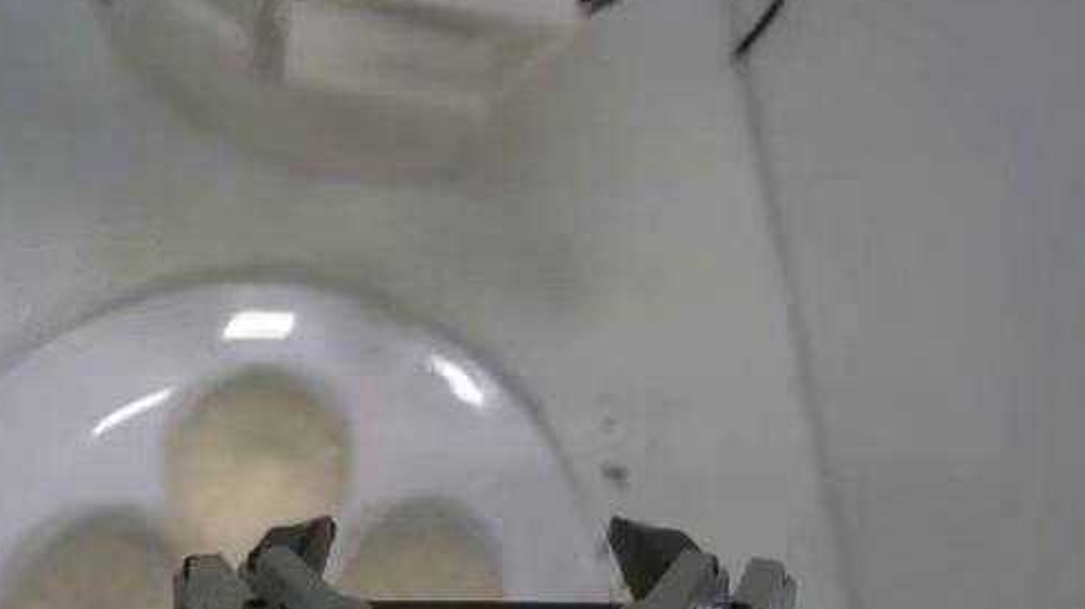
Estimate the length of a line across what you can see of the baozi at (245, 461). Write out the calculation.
Actual size: about 8.9 cm
Endpoints: (166, 501), (339, 415)
Size in pixels = sqrt((339 - 166)^2 + (501 - 415)^2) = 193 px
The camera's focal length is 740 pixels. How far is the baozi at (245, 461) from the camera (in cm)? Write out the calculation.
Distance = focal length * actual size / size in pixels = 740 * 8.9 / 193 = 34.1 cm
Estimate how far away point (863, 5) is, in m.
0.45
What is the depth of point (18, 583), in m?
0.29
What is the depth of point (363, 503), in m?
0.36
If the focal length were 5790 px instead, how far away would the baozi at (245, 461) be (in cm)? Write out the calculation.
Distance = focal length * actual size / size in pixels = 5790 * 8.9 / 193 = 267.0 cm
